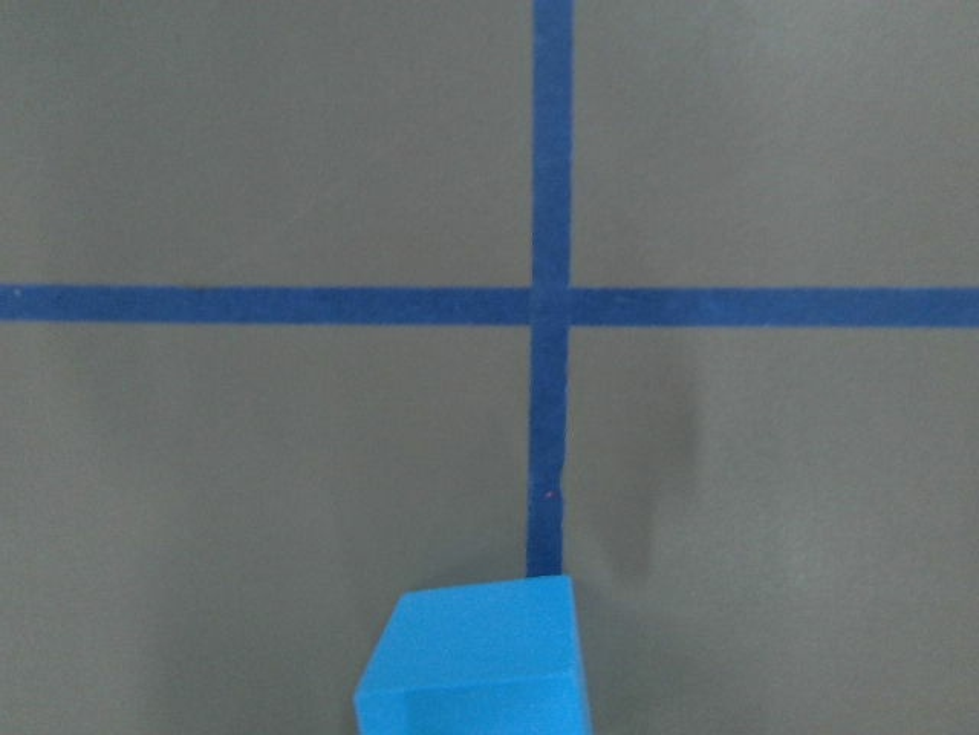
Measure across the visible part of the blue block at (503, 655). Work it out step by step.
True size ≈ 4.7 cm
Edges: (374, 655), (580, 655)
Size in the image = 580 - 374 = 206 px
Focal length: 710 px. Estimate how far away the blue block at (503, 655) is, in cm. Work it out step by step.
Distance = focal length · true size / size in the image = 710 · 4.7 / 206 = 16.2 cm
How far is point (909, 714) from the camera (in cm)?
19.4
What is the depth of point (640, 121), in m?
0.178
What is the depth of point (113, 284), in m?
0.193
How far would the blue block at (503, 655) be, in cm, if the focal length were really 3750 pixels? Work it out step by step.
Distance = focal length · true size / size in the image = 3750 · 4.7 / 206 = 85.6 cm
